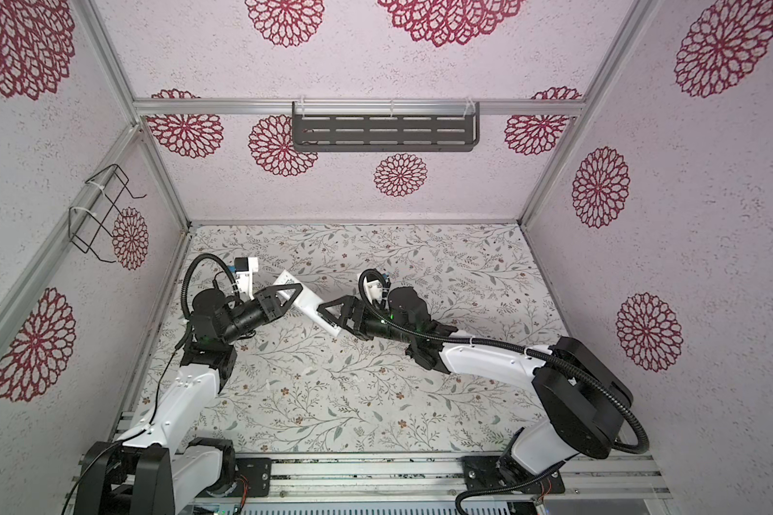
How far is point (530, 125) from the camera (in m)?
1.015
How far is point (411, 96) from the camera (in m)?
0.946
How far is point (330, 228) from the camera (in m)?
1.229
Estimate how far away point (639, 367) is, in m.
0.813
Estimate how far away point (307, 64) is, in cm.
87.9
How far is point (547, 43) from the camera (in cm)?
84.7
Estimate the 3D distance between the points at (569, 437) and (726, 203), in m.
0.527
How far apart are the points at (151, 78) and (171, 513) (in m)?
0.927
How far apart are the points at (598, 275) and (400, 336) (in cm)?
62.8
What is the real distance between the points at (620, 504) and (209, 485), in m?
0.822
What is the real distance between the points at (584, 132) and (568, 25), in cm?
29.1
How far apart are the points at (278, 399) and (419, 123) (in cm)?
78.4
